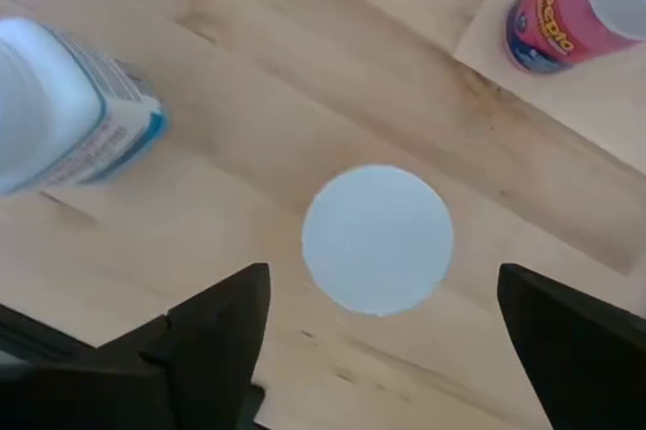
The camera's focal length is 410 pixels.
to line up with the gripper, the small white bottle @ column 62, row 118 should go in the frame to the right.
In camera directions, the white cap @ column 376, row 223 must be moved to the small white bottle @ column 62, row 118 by 8.7 cm to the left, 2.9 cm up and 0.0 cm back.
